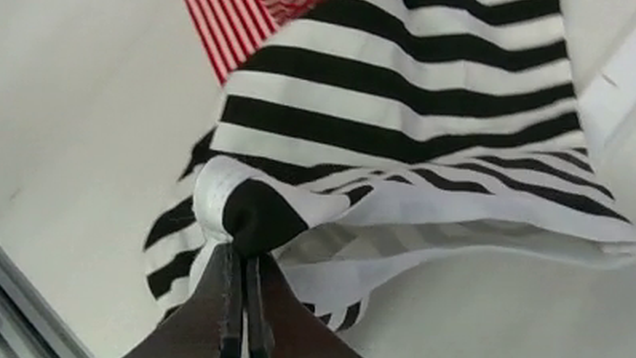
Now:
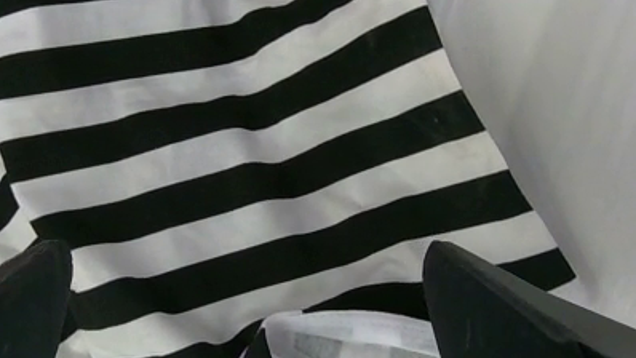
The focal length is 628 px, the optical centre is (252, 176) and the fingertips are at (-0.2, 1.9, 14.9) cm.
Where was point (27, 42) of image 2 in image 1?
[270, 95]
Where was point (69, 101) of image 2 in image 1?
[279, 143]
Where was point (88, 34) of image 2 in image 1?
[313, 105]
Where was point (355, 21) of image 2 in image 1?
[524, 152]
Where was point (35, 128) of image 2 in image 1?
[247, 150]
